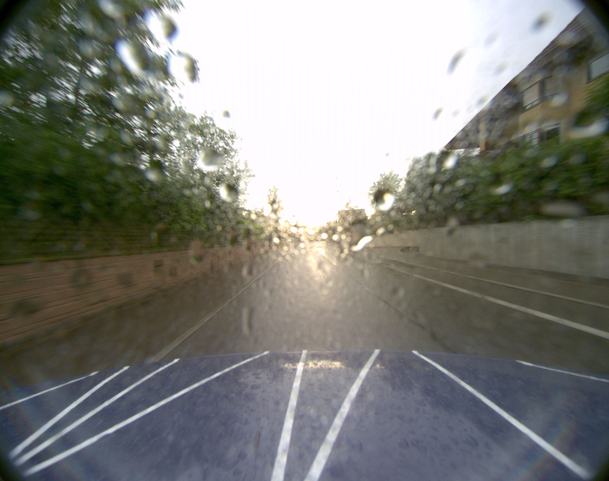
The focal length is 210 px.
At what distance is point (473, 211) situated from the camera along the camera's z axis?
965 cm

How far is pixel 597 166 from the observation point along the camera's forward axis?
20.9 feet

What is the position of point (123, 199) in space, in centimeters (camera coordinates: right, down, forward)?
(-493, -117, 580)

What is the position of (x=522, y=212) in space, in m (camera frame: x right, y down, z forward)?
(7.65, -1.06, 7.53)

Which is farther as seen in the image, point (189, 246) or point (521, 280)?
point (189, 246)

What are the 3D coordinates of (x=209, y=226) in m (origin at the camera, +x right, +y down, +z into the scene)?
(-5.48, -0.96, 12.15)

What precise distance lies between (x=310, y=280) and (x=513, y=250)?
7568mm

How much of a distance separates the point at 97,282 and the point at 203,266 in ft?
16.1

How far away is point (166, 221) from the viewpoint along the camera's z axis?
27.0ft

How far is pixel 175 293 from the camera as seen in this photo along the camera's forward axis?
7139 mm

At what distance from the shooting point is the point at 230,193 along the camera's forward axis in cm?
1361

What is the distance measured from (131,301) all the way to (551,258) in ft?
40.2

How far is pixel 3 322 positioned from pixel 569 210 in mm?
13114

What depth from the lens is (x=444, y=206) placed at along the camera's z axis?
37.9 feet

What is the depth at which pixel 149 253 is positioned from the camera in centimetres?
693

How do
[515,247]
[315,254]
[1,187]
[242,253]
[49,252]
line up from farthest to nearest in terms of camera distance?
[315,254]
[242,253]
[515,247]
[49,252]
[1,187]

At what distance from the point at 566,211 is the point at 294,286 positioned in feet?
28.1

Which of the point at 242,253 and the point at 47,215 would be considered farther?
the point at 242,253

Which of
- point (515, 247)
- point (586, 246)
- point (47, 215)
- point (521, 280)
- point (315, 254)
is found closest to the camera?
point (47, 215)

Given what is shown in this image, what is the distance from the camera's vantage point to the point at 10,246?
3.66m

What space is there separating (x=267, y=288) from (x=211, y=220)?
6.89 meters

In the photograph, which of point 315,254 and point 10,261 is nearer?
point 10,261

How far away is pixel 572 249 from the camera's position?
20.0 feet
